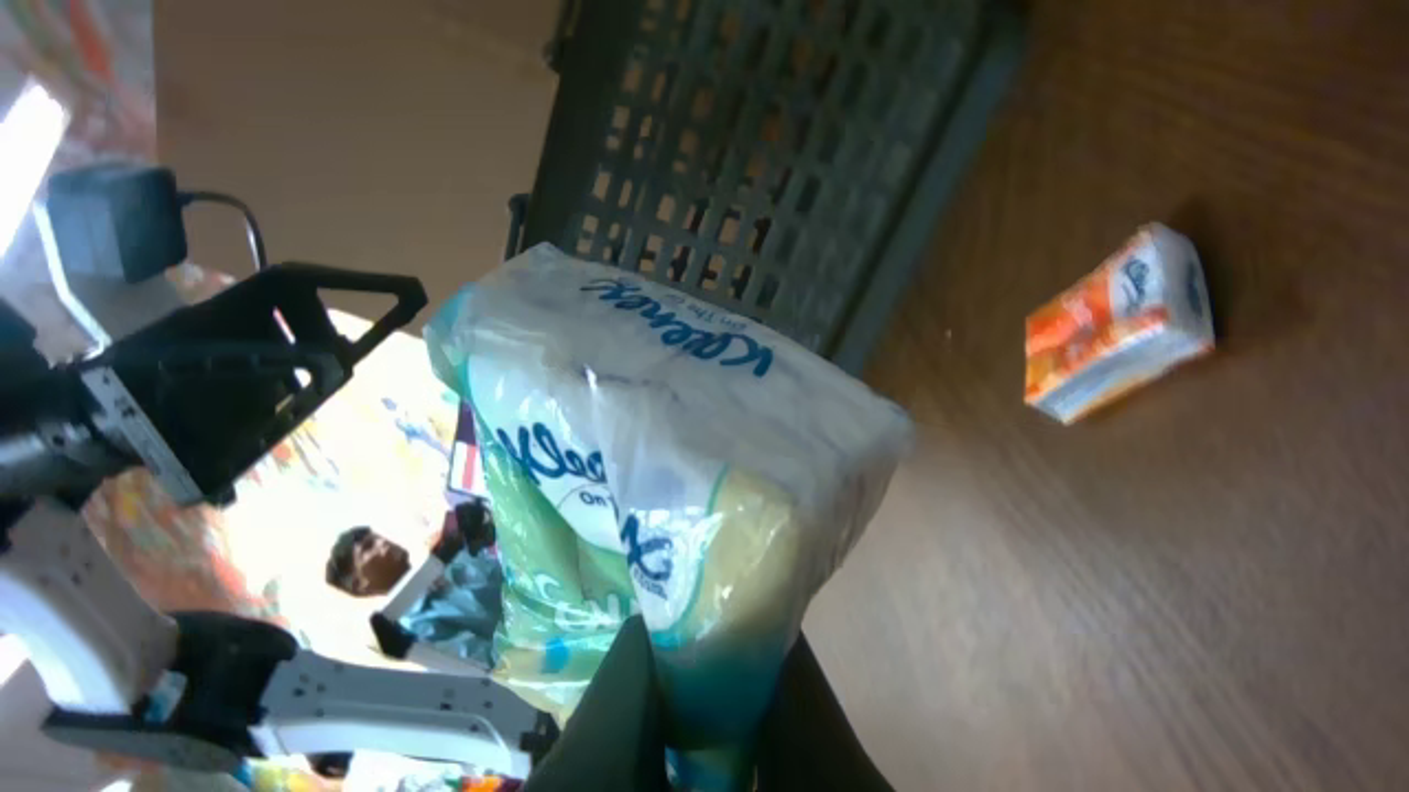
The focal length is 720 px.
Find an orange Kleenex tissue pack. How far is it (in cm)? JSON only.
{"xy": [1123, 326], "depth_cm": 27.5}
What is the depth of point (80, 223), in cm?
28.4
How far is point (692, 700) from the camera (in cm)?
7.7
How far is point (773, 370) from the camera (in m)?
0.087
